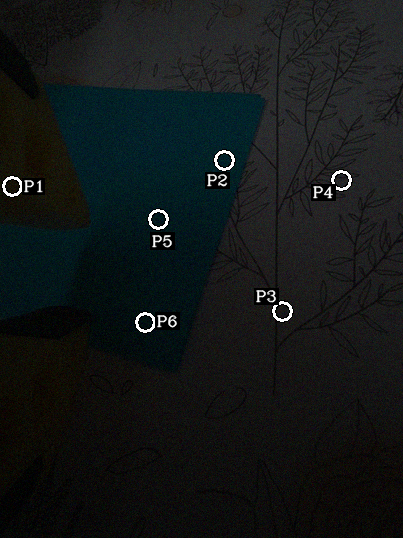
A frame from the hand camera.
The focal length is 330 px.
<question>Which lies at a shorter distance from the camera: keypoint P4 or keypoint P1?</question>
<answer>Keypoint P1.</answer>
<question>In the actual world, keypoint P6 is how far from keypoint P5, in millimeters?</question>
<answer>32 mm.</answer>
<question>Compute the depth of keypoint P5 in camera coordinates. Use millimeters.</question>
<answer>100 mm.</answer>
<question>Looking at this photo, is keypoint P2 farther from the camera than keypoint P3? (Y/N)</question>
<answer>Y.</answer>
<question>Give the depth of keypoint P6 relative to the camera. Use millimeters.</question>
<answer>88 mm.</answer>
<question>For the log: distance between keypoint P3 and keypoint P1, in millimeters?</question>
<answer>64 mm.</answer>
